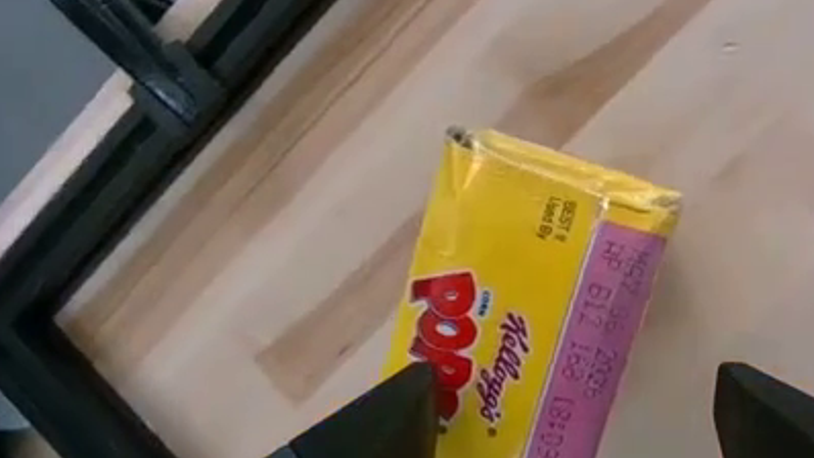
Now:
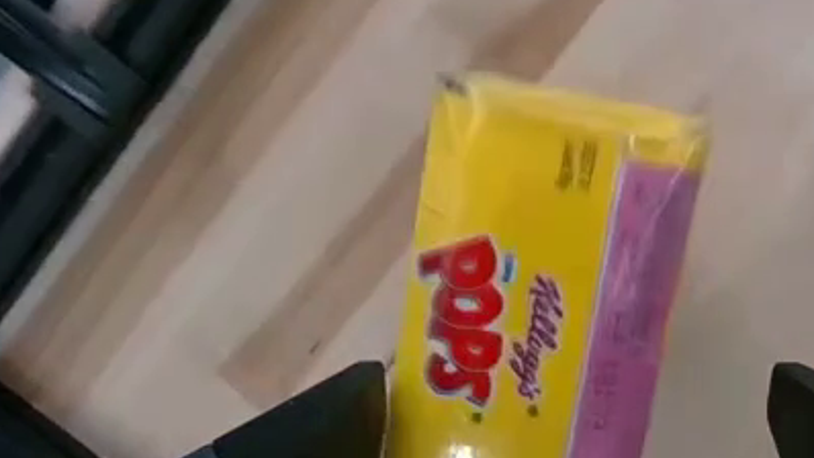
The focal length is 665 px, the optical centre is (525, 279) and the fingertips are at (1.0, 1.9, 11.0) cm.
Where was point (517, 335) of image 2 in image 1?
[485, 363]
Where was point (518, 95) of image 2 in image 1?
[515, 152]
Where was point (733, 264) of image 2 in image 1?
[741, 326]
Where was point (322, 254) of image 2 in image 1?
[360, 265]
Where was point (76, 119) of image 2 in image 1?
[164, 120]
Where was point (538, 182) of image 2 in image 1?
[521, 231]
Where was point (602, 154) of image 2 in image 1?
[579, 213]
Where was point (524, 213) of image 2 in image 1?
[505, 256]
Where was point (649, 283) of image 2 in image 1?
[609, 333]
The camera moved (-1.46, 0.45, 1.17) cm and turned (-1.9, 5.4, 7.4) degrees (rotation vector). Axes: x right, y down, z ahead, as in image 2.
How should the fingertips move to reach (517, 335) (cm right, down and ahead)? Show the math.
Same point in image 1: (485, 363)
Lens distortion: small
Corrected for the turn = (485, 363) rotated by (1.9, -5.4, -7.4) degrees = (432, 350)
Shift in x = 432 − 517 = -85 px
Pixels from centre = 432 − 525 = -93 px
Depth = (focal length × move right − pixels from centre × move ahead) ÷ shift = (665 × (-1.46) − (-93) × 1.17) ÷ (-85) = (-970.9 − (-108.81)) ÷ (-85) = -862.09 ÷ (-85) = 10.1 cm
Right of the camera = (x − centre x) × depth ÷ focal length = (517 − 525) × 10.1 ÷ 665 = -0.1 cm
Down from the camera = (y − centre y) × depth ÷ focal length = (335 − 279) × 10.1 ÷ 665 = 0.9 cm
Offset = (right, down, depth) − fingertips = (-0.1, 0.9, 10.1) − (1.0, 1.9, 11.0) = (-1.1, -1.0, -0.9) cm
If I closed now, would that point be between the fingertips? maybe
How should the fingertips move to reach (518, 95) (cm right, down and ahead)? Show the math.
Same point in image 1: (515, 152)
Lens distortion: small
Corrected for the turn = (515, 152) rotated by (1.9, -5.4, -7.4) degrees = (434, 135)
Shift in x = 434 − 518 = -84 px
Pixels from centre = 434 − 525 = -91 px
Depth = (focal length × move right − pixels from centre × move ahead) ÷ shift = (665 × (-1.46) − (-91) × 1.17) ÷ (-84) = (-970.9 − (-106.47)) ÷ (-84) = -864.43 ÷ (-84) = 10.3 cm
Right of the camera = (x − centre x) × depth ÷ focal length = (518 − 525) × 10.3 ÷ 665 = -0.1 cm
Down from the camera = (y − centre y) × depth ÷ focal length = (95 − 279) × 10.3 ÷ 665 = -2.8 cm
Offset = (right, down, depth) − fingertips = (-0.1, -2.8, 10.3) − (1.0, 1.9, 11.0) = (-1.1, -4.7, -0.7) cm
If I closed now, would that point be between the fingertips? no
